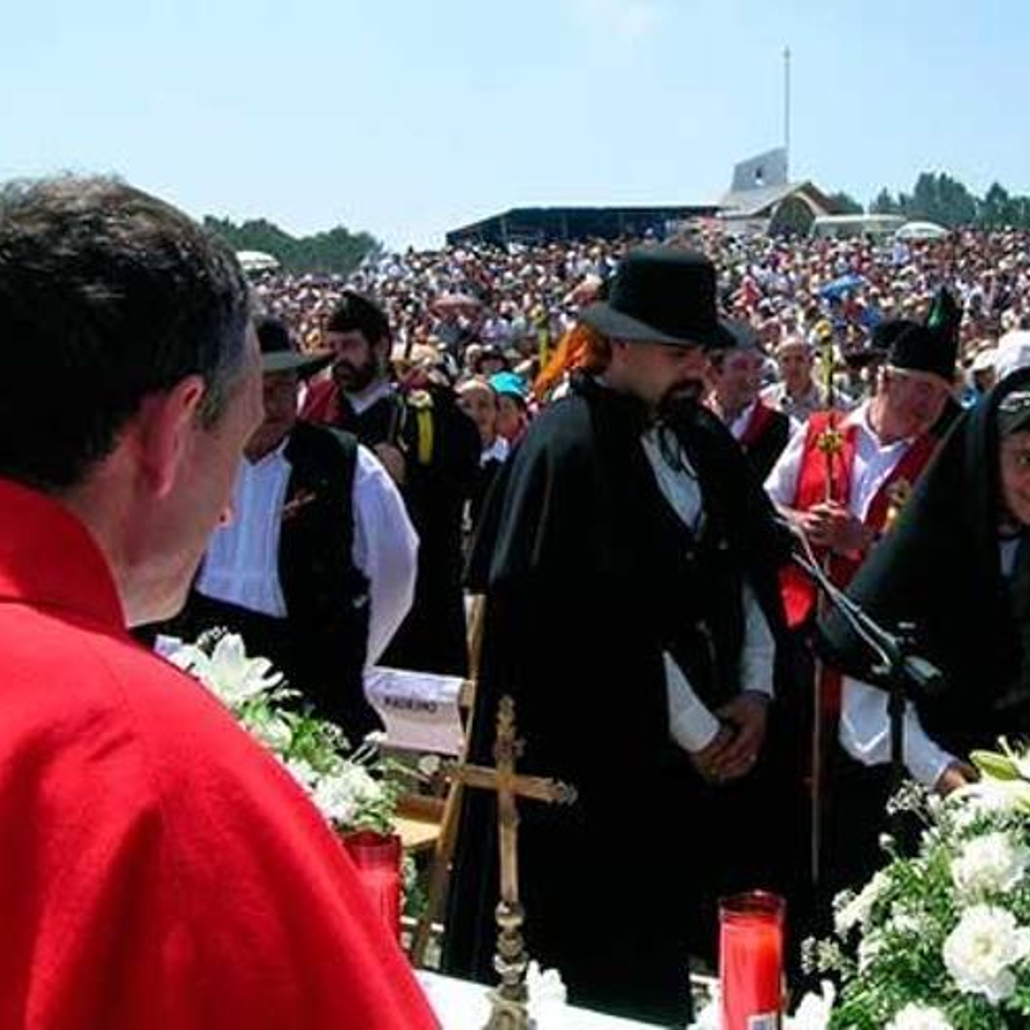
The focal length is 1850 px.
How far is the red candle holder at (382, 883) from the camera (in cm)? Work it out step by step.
Opposite edges: (348, 832), (400, 933)
Actual size ≈ 17.3 cm
Size in the image = √((400 - 348)² + (933 - 832)²) = 114 px
Depth = focal length × actual size / size in the image = 1850 × 17.3 / 114 = 280.7 cm
